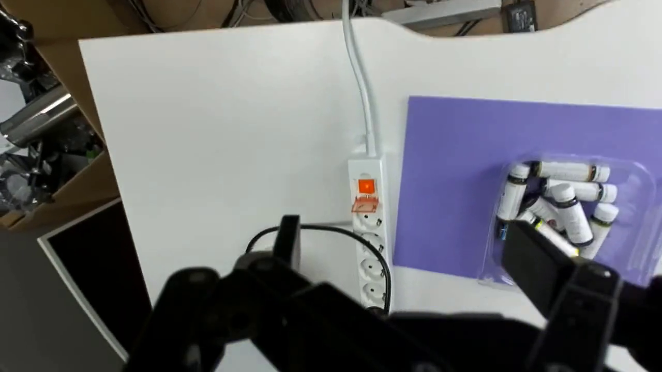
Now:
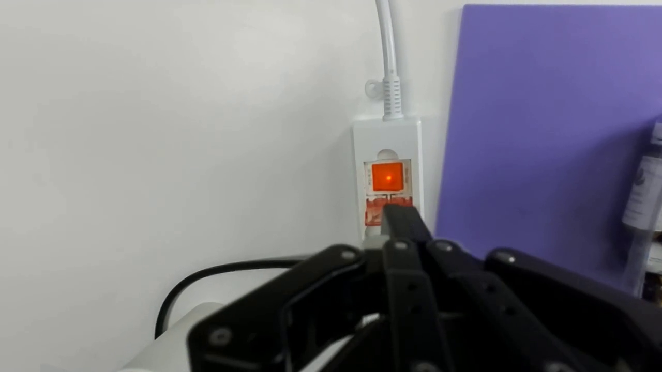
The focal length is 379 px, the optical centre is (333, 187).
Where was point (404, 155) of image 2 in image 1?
[374, 176]
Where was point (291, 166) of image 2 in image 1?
[318, 175]
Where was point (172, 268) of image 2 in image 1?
[252, 226]
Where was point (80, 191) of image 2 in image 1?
[203, 182]
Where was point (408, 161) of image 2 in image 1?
[376, 179]
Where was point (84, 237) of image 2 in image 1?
[204, 207]
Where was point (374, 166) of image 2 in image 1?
[359, 180]
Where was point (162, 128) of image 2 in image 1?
[248, 151]
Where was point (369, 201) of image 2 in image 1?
[357, 198]
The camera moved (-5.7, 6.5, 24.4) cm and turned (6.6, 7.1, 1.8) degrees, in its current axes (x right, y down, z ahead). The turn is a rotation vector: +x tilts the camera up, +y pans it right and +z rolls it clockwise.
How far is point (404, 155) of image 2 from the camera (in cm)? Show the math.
Same point in image 1: (374, 176)
Lens distortion: small
Corrected for the turn = (374, 176) rotated by (-6.6, -7.1, -1.8) degrees = (327, 219)
Disparity in x = 327 - 404 = -77 px
Pixels from centre = 327 - 333 = -6 px
Depth = (focal length × move right - pixels from centre × move ahead) / disparity = (379 × (-5.7) - (-6) × 24.4) / (-77) = (-2160.3 - (-146.4)) / (-77) = -2013.9 / (-77) = 26.2 cm
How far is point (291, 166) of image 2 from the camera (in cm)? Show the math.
Same point in image 1: (318, 175)
Lens distortion: small
Corrected for the turn = (318, 175) rotated by (-6.6, -7.1, -1.8) degrees = (271, 220)
Disparity in y = 220 - 166 = 54 px
Pixels from centre = 220 - 187 = 33 px
Depth = (focal length × move down - pixels from centre × move ahead) / disparity = (379 × 6.5 - 33 × 24.4) / 54 = (2463.5 - 805.2) / 54 = 1658.3 / 54 = 30.7 cm
